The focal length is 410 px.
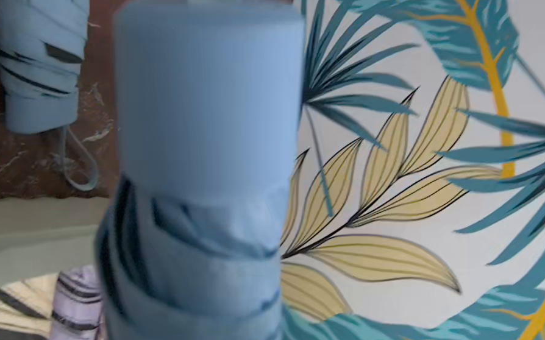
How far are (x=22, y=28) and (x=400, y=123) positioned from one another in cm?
61.3

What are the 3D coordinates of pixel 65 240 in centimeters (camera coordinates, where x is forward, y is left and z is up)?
(14.8, 7.9, -2.5)

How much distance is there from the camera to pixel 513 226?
0.659 m

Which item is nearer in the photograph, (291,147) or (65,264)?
(291,147)

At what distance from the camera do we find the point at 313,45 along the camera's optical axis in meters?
0.786

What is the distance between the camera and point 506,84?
685 mm

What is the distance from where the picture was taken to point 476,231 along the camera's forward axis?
0.671 metres

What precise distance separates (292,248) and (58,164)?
494 mm

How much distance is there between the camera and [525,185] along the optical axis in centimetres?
66.2

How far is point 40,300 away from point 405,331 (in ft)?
1.814

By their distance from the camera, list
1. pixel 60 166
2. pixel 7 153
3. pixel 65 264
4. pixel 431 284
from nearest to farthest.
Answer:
pixel 65 264
pixel 7 153
pixel 60 166
pixel 431 284

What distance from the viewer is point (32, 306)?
0.267 m

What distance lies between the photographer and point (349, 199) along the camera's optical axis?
72.7 centimetres

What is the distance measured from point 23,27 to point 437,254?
63.3 centimetres

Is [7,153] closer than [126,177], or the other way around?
[126,177]

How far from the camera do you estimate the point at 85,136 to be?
0.335 m

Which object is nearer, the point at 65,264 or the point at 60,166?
the point at 65,264

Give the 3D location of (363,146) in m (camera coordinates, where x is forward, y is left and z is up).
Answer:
(0.732, -0.146, 0.042)

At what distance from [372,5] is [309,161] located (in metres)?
0.293

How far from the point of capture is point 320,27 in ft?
2.582

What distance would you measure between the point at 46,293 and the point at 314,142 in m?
0.547

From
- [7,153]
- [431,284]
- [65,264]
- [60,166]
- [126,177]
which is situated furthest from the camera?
[431,284]

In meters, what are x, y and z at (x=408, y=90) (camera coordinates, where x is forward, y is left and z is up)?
(0.724, -0.220, 0.130)
